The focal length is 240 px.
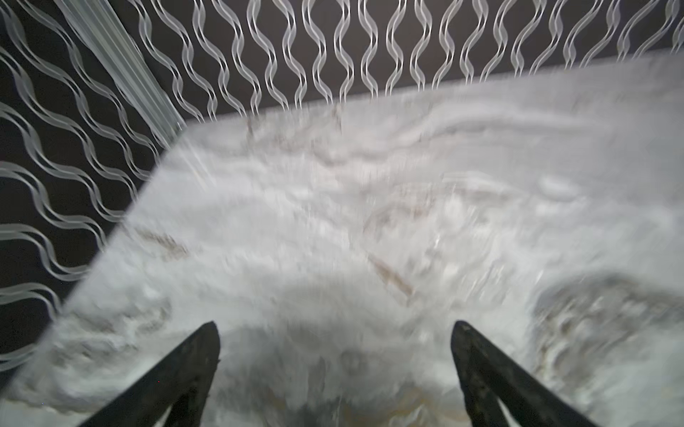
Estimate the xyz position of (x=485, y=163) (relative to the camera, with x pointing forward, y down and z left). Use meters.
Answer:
(0.269, -0.044, -0.165)

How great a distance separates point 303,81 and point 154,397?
436mm

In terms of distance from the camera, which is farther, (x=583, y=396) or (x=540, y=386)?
(x=583, y=396)

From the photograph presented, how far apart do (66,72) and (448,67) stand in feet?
1.816

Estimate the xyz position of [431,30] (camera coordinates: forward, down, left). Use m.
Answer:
(0.374, -0.257, -0.145)

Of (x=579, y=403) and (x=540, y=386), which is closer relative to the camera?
(x=540, y=386)

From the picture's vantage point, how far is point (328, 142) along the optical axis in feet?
1.104

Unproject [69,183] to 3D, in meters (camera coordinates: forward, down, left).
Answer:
(0.294, -0.025, 0.332)

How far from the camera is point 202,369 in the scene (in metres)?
0.084

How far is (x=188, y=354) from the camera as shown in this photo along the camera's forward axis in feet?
0.254

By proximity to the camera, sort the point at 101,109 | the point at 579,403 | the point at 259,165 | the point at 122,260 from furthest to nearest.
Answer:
the point at 101,109 > the point at 259,165 > the point at 122,260 > the point at 579,403

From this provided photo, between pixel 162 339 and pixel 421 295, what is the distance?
8.26 inches

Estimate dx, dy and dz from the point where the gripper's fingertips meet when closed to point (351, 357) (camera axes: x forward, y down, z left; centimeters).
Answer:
(7.3, 4.8, -1.0)

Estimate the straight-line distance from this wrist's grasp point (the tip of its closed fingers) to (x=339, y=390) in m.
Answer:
0.088

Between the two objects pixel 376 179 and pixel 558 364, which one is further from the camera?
pixel 376 179

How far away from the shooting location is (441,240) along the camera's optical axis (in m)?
0.216

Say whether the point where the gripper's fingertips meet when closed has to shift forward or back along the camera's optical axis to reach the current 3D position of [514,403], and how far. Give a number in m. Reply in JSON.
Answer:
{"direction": "back", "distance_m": 0.031}

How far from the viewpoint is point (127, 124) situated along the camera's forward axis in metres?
0.384

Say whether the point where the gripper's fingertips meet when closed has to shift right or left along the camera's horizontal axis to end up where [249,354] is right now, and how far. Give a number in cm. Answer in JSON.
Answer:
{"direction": "left", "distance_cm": 6.5}

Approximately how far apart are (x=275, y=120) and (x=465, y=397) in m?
0.397

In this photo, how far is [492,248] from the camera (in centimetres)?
20.4

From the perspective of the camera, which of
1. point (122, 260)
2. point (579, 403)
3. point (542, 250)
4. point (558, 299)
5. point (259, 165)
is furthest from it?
point (259, 165)

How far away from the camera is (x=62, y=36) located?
0.310 m

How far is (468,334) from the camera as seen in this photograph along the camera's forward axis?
3.32 inches

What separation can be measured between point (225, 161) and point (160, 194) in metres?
0.090

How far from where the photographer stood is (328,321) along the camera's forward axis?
0.185 meters

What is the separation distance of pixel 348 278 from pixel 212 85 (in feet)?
1.328
